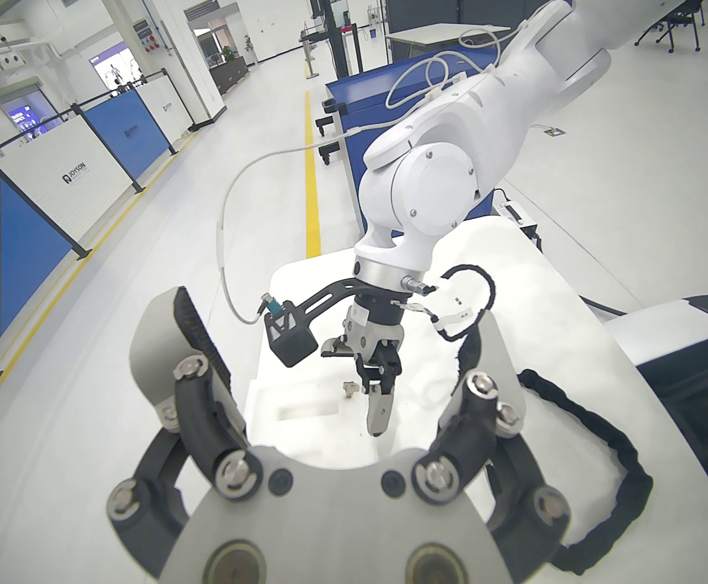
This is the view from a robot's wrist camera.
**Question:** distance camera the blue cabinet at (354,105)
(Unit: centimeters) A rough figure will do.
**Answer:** 89 cm

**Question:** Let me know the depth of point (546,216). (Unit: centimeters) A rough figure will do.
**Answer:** 144 cm

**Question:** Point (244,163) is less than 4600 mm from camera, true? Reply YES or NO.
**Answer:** YES

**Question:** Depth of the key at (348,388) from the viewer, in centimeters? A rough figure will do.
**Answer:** 39 cm

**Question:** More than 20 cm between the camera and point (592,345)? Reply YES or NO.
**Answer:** YES

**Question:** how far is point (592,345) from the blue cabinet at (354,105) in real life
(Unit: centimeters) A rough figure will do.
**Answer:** 95 cm

